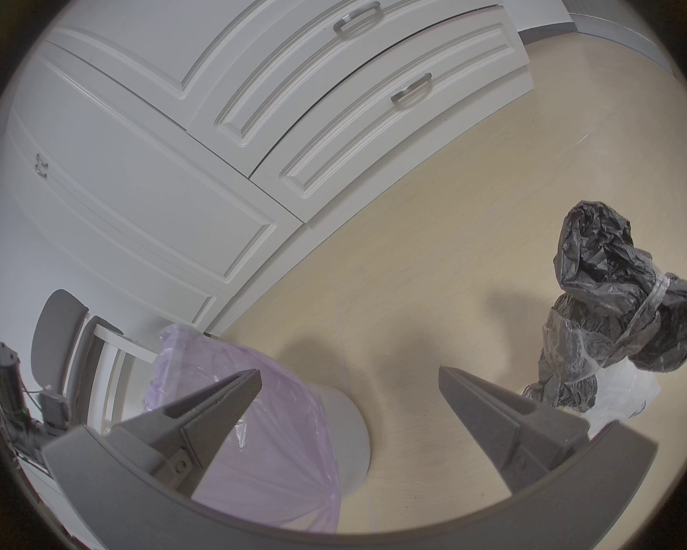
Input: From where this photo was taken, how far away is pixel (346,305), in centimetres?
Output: about 36.6 centimetres
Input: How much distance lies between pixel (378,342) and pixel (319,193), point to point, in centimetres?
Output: about 35.7 centimetres
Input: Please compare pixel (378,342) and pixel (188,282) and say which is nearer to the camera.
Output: pixel (378,342)
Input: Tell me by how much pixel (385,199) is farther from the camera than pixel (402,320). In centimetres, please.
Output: about 18.0 centimetres
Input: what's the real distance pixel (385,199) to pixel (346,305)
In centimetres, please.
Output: about 27.9 centimetres
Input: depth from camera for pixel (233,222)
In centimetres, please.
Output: about 45.5 centimetres
